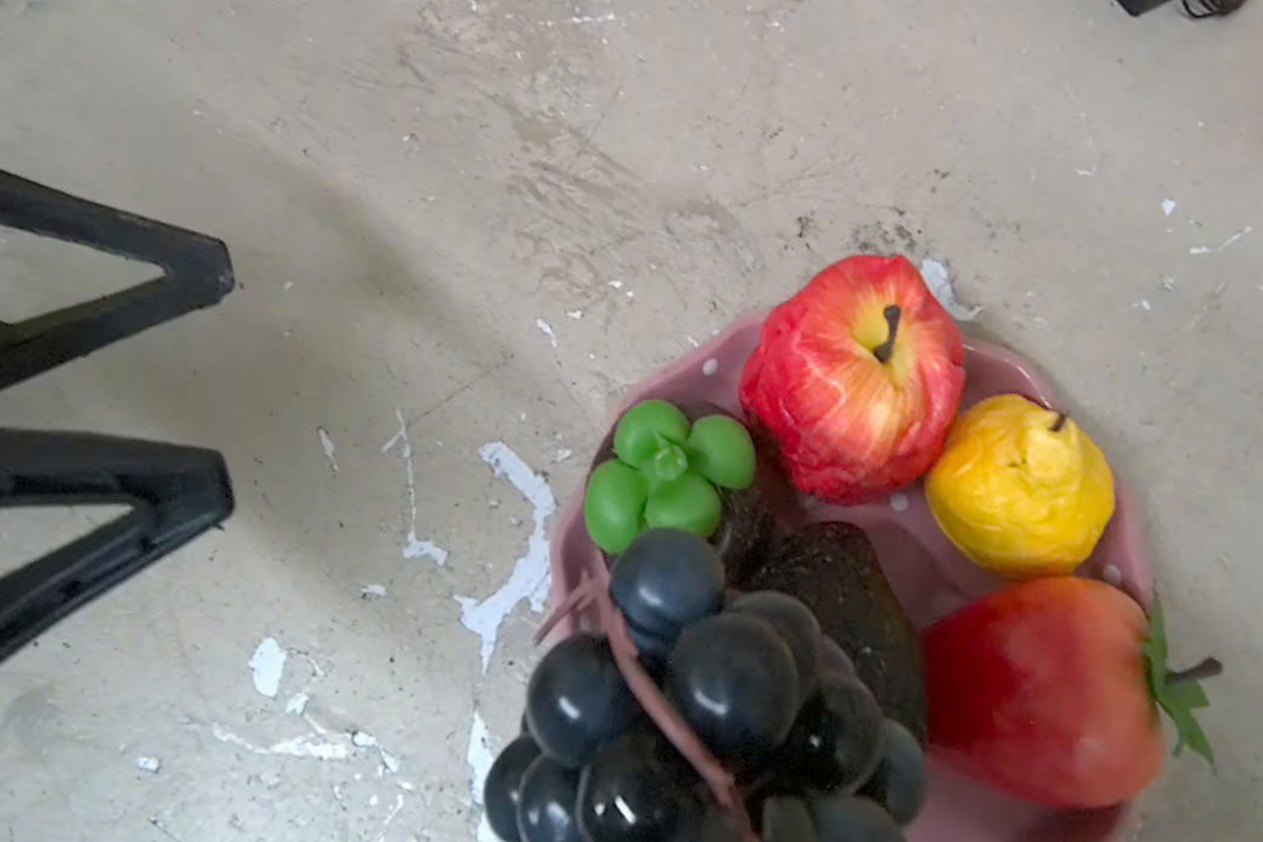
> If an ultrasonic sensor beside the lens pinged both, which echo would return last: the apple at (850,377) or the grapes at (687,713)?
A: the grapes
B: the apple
B
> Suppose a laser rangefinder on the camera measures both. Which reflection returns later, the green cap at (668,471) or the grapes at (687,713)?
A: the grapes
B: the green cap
B
